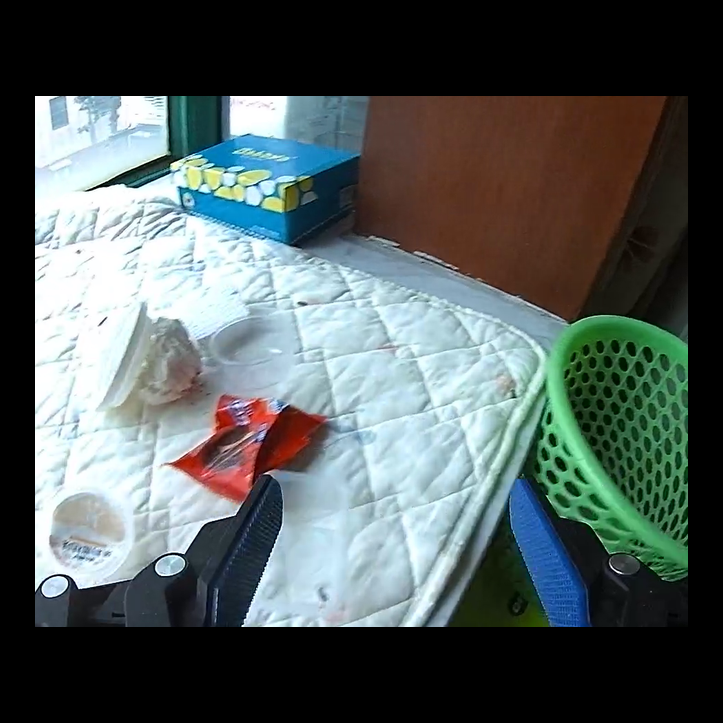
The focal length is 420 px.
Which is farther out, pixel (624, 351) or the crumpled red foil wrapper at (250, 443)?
Pixel (624, 351)

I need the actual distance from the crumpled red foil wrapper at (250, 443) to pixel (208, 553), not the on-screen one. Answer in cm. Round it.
20cm

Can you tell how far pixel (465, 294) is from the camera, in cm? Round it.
47cm

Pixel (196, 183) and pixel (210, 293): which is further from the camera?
Pixel (196, 183)

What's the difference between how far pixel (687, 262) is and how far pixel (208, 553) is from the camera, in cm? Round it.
51cm

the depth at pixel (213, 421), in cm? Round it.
31cm

